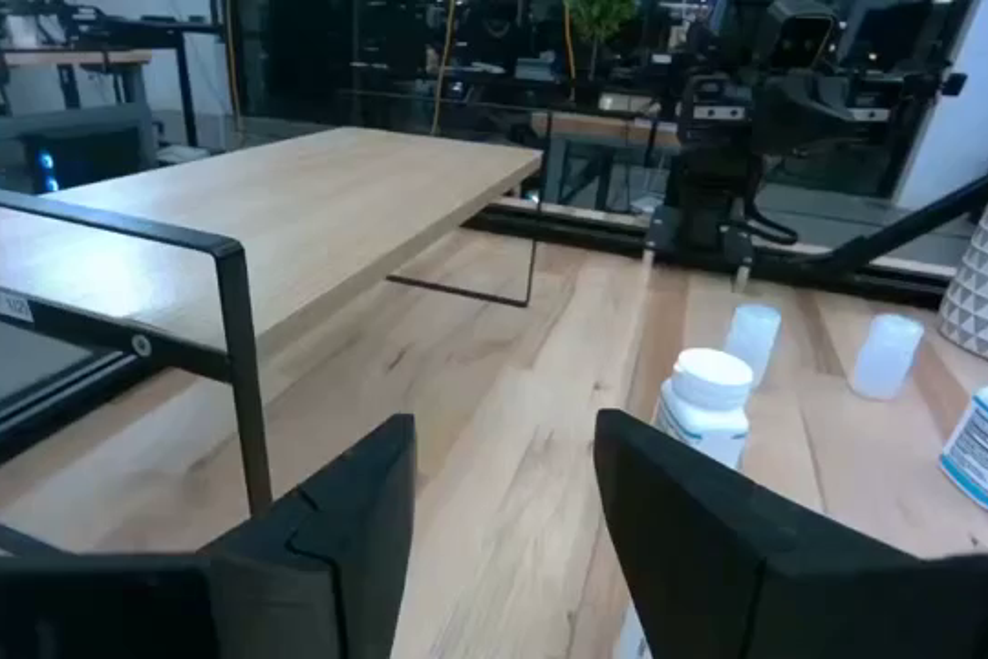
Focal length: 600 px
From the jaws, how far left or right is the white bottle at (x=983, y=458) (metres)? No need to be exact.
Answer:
Approximately 0.31 m right.
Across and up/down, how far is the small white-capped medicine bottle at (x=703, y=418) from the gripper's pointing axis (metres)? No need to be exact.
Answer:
It's 0.12 m right and 0.09 m down.
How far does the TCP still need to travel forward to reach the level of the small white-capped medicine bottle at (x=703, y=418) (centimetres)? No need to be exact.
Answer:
Roughly 19 cm ahead of the tips.
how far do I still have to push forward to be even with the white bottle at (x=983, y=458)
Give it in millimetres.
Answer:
Looks like 214 mm.
